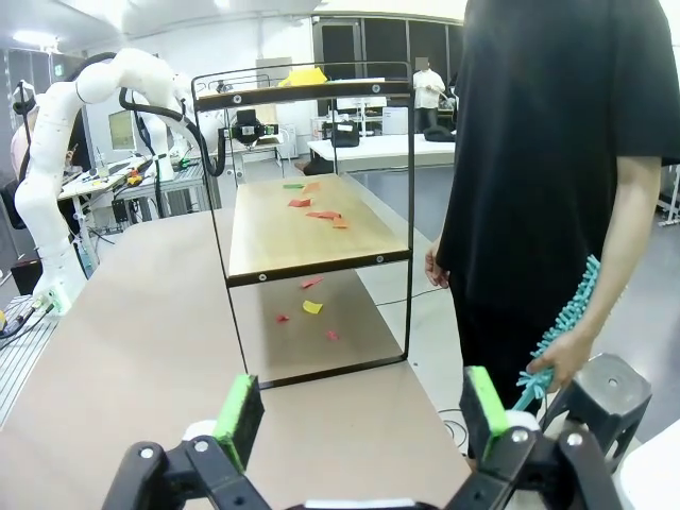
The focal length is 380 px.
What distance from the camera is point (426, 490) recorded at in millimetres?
316

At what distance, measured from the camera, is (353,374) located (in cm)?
47.7

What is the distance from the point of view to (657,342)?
1.551 metres

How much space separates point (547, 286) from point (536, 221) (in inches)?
4.23

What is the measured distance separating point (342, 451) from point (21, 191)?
37.18 inches

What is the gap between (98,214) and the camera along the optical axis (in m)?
2.295

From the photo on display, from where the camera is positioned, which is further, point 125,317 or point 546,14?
point 125,317

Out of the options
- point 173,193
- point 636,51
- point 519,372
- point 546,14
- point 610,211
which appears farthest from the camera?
point 173,193

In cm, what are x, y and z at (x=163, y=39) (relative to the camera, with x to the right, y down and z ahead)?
(-256.5, -328.9, 453.5)

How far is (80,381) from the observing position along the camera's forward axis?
46.4 cm

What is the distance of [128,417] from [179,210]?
2.570m

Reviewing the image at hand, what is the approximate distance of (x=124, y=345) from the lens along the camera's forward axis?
1.788ft

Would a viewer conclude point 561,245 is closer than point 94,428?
No

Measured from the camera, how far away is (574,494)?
71 millimetres

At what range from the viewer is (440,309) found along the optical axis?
2022mm

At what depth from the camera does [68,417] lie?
0.399m

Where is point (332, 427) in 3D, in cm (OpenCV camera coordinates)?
(-0.7, 18.2, 40.0)

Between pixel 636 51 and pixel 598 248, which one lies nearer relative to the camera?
pixel 636 51

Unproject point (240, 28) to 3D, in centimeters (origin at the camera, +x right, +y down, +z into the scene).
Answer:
(-140.4, -340.3, 468.1)

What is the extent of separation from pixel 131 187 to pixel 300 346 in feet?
6.974

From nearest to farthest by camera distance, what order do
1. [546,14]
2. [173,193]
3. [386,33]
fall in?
1. [546,14]
2. [173,193]
3. [386,33]

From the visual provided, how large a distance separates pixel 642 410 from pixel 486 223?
78.8 cm

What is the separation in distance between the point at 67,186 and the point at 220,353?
2603mm
